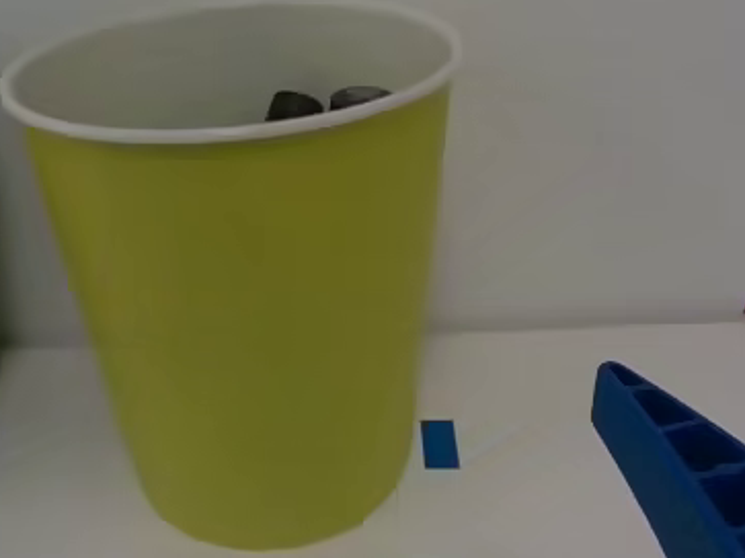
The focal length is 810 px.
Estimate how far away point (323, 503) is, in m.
0.382
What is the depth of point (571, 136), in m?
0.488
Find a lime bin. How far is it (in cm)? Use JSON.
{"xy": [249, 327], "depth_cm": 32.1}
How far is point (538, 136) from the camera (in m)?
0.489
